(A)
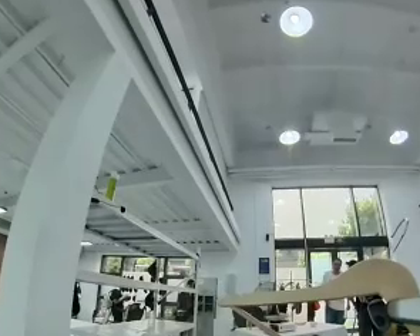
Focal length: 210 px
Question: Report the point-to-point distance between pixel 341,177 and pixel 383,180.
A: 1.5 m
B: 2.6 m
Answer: A

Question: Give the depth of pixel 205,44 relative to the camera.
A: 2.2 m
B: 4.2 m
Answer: B

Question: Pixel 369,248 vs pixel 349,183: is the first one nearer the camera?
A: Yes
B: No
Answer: A

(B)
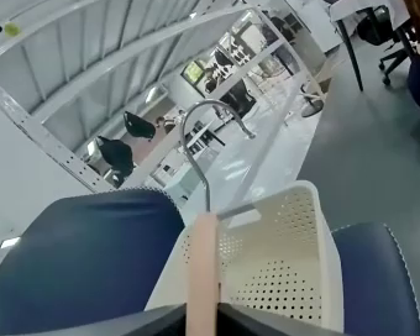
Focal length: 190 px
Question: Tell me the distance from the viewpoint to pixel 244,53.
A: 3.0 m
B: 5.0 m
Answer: B

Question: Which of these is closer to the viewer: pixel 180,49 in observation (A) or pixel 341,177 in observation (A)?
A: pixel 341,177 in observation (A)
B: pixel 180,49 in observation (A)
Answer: B

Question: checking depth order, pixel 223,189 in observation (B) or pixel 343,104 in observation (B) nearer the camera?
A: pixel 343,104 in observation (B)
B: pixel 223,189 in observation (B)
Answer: B

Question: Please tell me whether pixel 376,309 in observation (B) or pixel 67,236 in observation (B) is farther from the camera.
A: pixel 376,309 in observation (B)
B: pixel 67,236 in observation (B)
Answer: B

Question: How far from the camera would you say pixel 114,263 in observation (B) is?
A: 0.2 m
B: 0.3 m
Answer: B

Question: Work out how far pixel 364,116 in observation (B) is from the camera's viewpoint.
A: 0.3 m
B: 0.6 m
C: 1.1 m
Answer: C

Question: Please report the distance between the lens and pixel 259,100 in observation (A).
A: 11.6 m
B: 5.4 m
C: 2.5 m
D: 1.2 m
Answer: B

